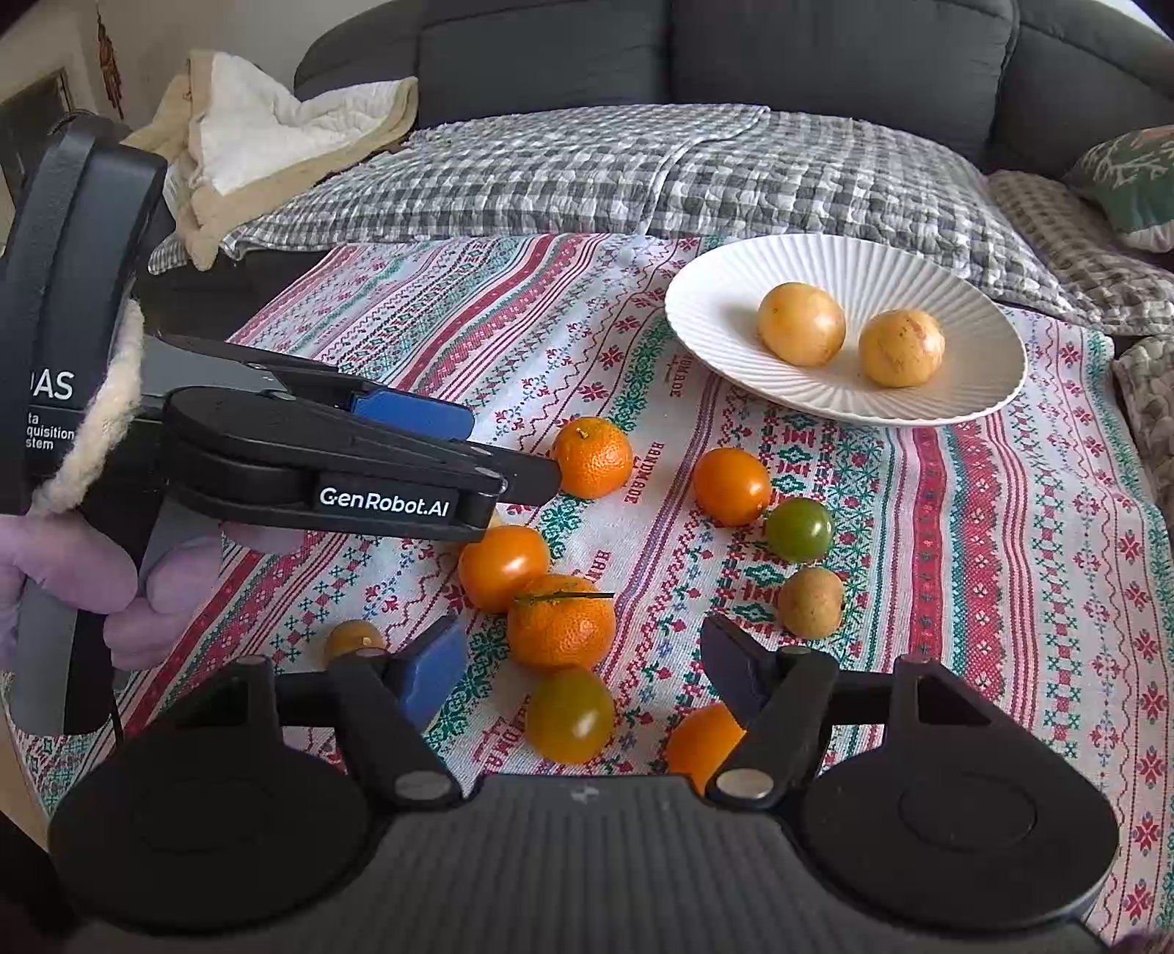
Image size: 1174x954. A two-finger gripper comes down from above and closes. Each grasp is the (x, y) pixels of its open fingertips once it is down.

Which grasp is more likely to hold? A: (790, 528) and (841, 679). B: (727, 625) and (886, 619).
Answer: B

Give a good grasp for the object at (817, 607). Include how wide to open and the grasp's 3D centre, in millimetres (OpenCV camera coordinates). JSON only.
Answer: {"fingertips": [[751, 591], [865, 634]], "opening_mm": 46, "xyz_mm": [82, 41, 183]}

